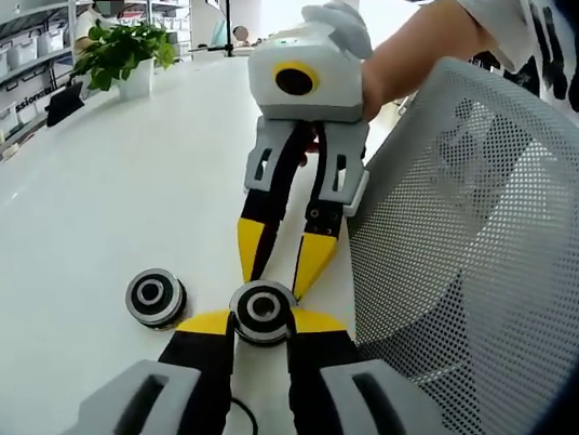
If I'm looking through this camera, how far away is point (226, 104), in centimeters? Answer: It's roughly 46.3 centimeters from the lens.
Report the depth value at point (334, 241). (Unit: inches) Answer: Point (334, 241) sits about 5.7 inches away.
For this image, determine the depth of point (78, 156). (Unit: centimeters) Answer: About 29.1 centimeters.
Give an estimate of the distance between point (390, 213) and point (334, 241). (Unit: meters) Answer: Just about 0.075 meters.
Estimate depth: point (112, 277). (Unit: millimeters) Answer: Roughly 146 millimeters from the viewpoint.
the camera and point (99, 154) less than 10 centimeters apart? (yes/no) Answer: no
